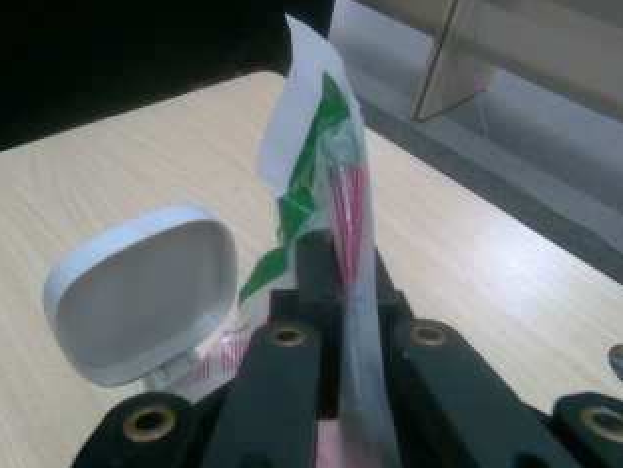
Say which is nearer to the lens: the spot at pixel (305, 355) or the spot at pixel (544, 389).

The spot at pixel (305, 355)

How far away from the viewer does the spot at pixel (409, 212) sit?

45.1 cm

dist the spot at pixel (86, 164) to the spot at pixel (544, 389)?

45.6 cm

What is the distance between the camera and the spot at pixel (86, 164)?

43.0 cm

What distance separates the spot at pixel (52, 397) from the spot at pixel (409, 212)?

34.8 cm

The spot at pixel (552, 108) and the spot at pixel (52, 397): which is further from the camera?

The spot at pixel (552, 108)

